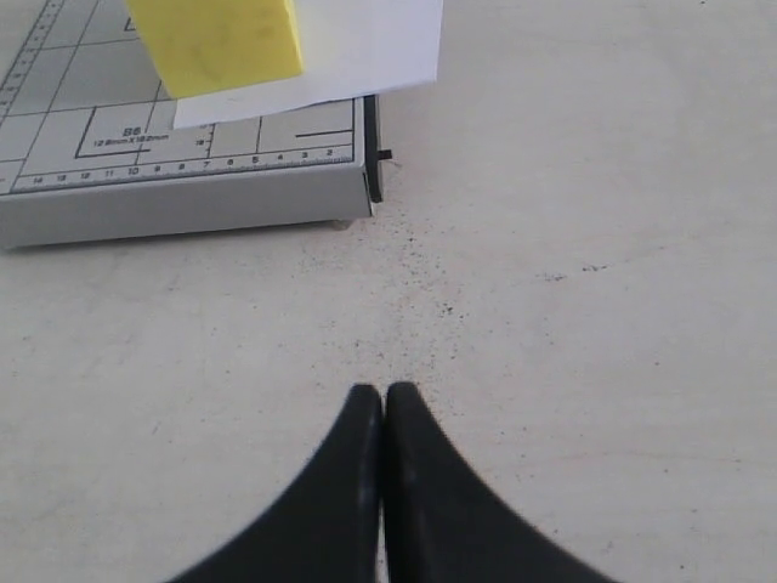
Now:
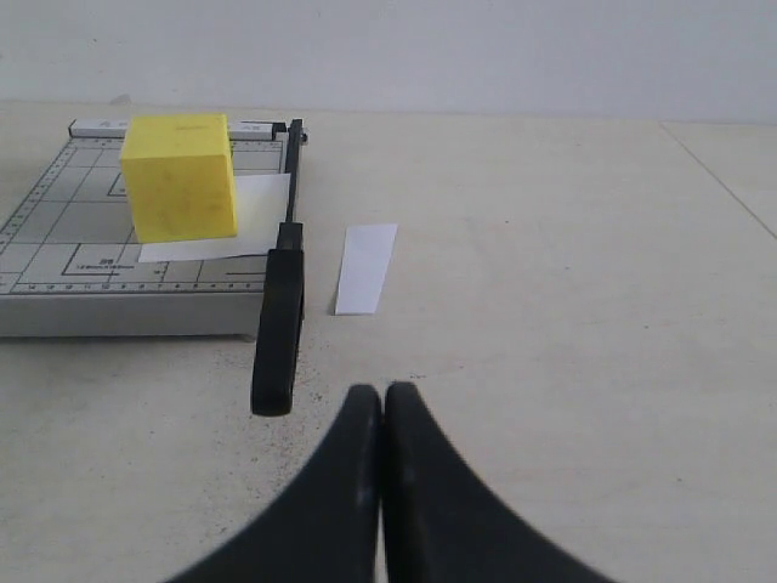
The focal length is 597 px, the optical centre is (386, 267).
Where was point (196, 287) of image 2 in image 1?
[256, 161]
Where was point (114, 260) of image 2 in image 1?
[142, 128]
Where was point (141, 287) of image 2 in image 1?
[181, 168]
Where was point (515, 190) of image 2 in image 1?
out of view
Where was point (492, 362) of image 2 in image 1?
[710, 237]
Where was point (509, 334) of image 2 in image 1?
[731, 188]
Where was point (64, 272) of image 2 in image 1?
[78, 154]
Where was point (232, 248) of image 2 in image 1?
[300, 93]
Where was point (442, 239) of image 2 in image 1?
[604, 43]
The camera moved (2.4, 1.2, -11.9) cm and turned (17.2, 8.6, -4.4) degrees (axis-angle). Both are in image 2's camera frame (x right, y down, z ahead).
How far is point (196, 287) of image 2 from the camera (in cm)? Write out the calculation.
Match in image 1: (256, 161)
Lens distortion: small
With the camera's turn undone = (256, 161) rotated by (-17.2, -8.6, 4.4) degrees = (162, 328)
Disparity in y = 328 - 287 = 41 px
Pixels from centre = 328 - 267 = 61 px
Depth = (focal length * move down - pixels from centre * move ahead) / disparity = (597 * 1.2 - 61 * (-11.9)) / 41 = (716.4 - (-725.9)) / 41 = 1442.3 / 41 = 35.2 cm
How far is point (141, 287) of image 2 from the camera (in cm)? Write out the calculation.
Match in image 1: (181, 168)
Lens distortion: small
With the camera's turn undone = (181, 168) rotated by (-17.2, -8.6, 4.4) degrees = (78, 328)
Disparity in x = 78 - 141 = -63 px
Pixels from centre = 78 - 386 = -308 px
Depth = (focal length * move right - pixels from centre * move ahead) / disparity = (597 * 2.4 - (-308) * (-11.9)) / (-63) = (1432.8 - 3665.2) / (-63) = -2232.4 / (-63) = 35.4 cm
